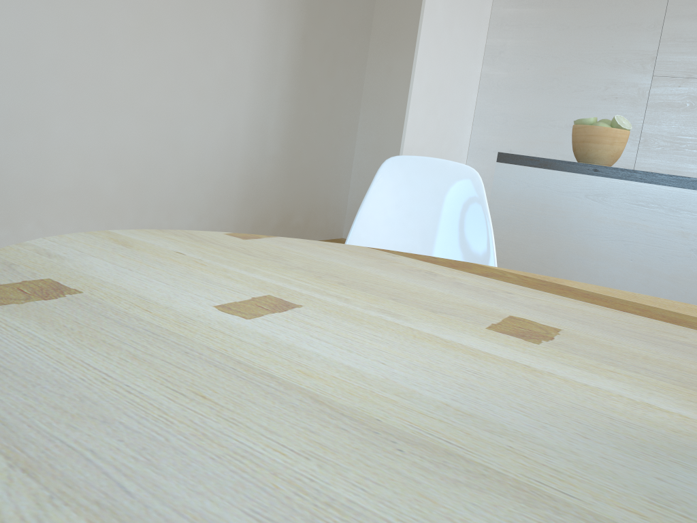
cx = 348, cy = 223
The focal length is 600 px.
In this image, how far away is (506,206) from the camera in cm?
234

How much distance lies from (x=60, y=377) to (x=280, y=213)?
4448 mm

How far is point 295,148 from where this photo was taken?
485cm

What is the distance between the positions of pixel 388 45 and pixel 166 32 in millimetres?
2278

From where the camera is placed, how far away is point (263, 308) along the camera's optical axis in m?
0.64

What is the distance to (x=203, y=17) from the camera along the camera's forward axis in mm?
3838

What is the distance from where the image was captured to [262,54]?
4337 millimetres

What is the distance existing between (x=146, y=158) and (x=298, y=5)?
1.75 metres

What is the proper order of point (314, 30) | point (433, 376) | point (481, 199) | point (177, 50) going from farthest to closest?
point (314, 30)
point (177, 50)
point (481, 199)
point (433, 376)

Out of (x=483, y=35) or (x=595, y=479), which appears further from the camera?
(x=483, y=35)

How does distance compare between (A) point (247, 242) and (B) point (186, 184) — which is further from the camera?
(B) point (186, 184)

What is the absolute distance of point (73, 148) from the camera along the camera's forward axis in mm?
3279

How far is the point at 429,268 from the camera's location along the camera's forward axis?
0.99 metres

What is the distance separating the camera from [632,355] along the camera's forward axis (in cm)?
66

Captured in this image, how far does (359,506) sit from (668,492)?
0.20m

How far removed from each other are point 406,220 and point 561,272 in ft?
3.13

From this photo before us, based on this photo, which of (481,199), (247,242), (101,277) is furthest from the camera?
(481,199)

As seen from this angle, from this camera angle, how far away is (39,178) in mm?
3152

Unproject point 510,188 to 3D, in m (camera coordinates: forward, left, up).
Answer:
(2.33, -0.63, 0.14)

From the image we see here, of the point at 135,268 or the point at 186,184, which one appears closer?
the point at 135,268

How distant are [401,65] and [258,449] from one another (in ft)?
16.9

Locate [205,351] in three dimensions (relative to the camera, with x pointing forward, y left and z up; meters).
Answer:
(0.50, 0.12, -0.11)

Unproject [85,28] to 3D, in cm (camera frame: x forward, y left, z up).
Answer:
(320, 140, 104)
